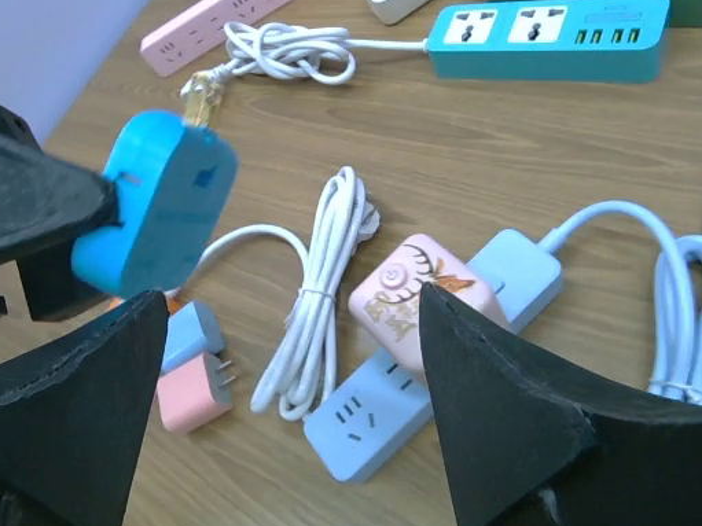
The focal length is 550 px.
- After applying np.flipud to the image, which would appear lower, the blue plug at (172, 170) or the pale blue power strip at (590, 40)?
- The pale blue power strip
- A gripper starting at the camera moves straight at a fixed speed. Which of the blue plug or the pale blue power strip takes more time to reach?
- The pale blue power strip
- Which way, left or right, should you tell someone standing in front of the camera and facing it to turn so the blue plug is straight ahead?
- Right
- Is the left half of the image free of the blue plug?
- No
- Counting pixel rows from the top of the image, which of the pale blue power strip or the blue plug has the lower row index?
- The pale blue power strip
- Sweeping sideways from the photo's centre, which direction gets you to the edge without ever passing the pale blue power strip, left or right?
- Left
